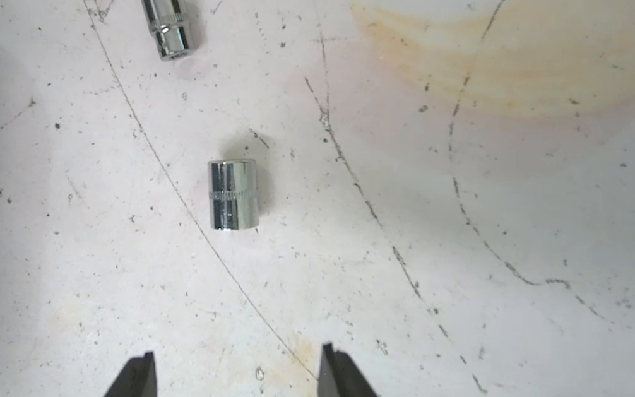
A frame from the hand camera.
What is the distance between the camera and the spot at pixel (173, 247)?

0.183 metres

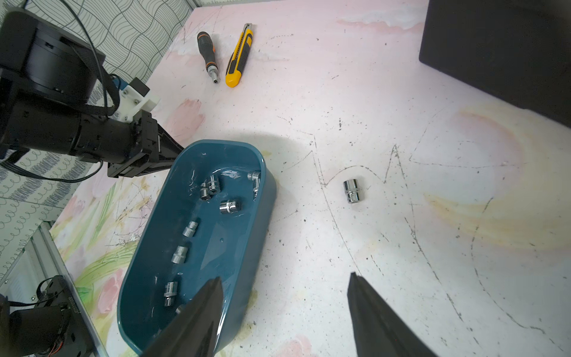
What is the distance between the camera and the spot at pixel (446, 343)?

0.180 metres

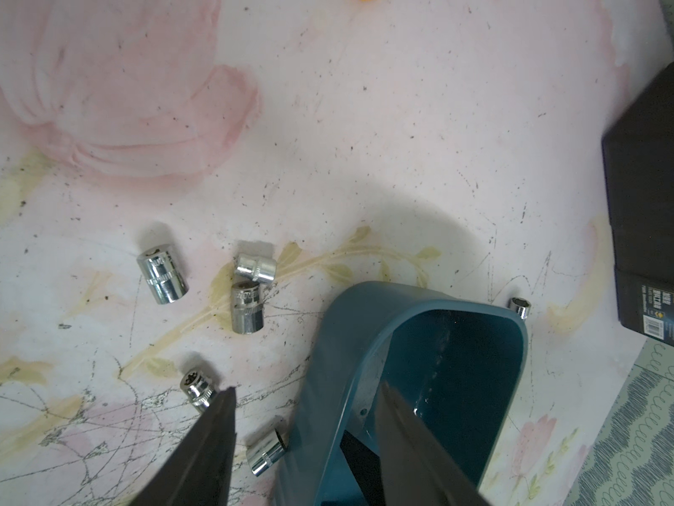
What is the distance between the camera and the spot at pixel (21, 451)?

0.137 metres

